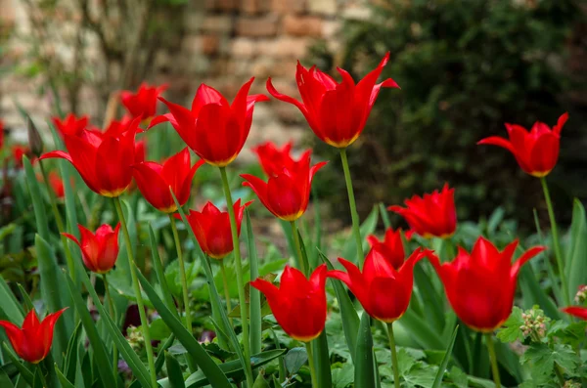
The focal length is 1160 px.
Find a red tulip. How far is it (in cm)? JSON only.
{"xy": [336, 102], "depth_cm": 97.2}
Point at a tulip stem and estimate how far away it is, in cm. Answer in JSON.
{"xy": [556, 242], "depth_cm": 125.7}
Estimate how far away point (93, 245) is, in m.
1.079
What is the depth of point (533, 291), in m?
1.311
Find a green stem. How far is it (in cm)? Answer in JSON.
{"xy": [240, 273], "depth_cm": 97.5}
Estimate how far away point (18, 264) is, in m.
1.409
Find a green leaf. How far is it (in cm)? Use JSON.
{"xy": [252, 290], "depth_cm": 100.6}
